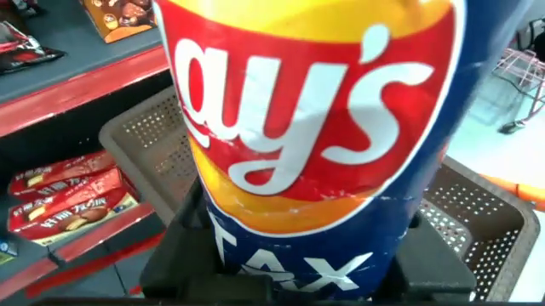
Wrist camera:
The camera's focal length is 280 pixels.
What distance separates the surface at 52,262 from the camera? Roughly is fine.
Roughly 67 centimetres.
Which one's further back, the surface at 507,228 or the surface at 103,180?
The surface at 103,180.
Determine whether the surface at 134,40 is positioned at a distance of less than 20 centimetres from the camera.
No.
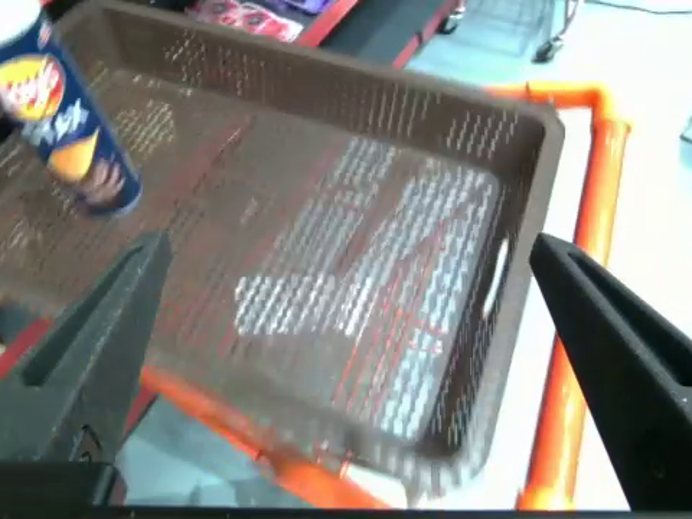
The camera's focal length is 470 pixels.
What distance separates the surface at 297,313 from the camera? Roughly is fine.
Roughly 44 centimetres.
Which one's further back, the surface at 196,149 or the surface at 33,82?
The surface at 196,149.
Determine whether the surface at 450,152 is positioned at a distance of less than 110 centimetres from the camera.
Yes.
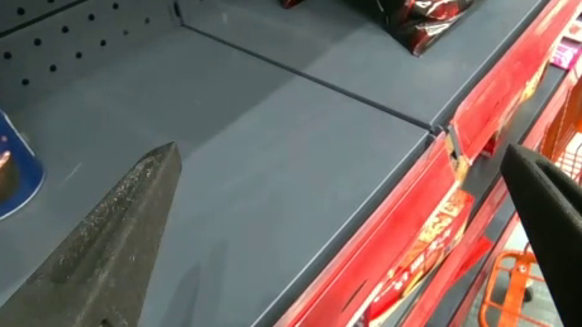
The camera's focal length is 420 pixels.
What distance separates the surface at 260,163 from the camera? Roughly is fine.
Roughly 29 centimetres.
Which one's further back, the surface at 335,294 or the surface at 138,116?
The surface at 138,116.
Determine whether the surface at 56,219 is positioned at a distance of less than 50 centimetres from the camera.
Yes.
